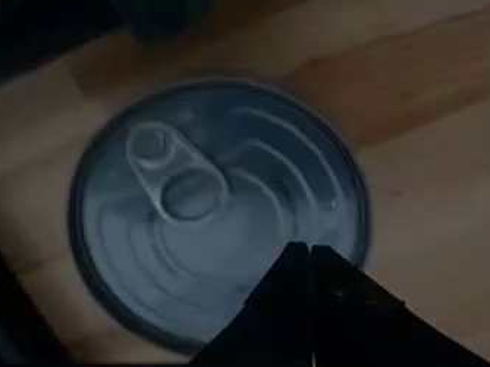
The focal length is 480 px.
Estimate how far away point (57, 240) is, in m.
0.163
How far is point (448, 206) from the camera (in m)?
0.164
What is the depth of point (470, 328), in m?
0.181
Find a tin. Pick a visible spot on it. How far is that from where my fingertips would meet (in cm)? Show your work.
Where the fingertips would meet: pixel (318, 268), depth ≈ 11.0 cm
Tin: pixel (217, 212), depth ≈ 13.8 cm
Ahead = object depth - fingertip depth = 13.8 - 11.0 = 2.8 cm
Right of the fingertips ≈ -2.7 cm
Down from the fingertips ≈ -1.1 cm
Straight-line distance = sqrt(ahead^2 + right^2 + down^2) = sqrt(2.8^2 + (-2.7)^2 + (-1.1)^2) = 4.0 cm
